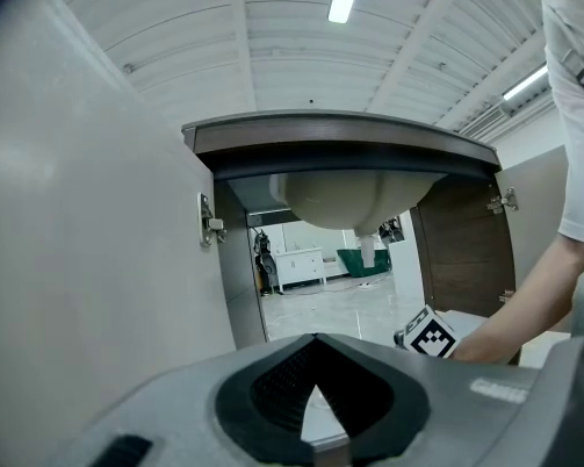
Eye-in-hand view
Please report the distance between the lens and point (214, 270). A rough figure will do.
21 cm
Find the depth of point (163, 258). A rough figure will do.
12 cm
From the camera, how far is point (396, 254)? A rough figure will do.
170 cm
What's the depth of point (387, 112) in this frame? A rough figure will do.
261 cm
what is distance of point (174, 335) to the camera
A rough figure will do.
11 cm
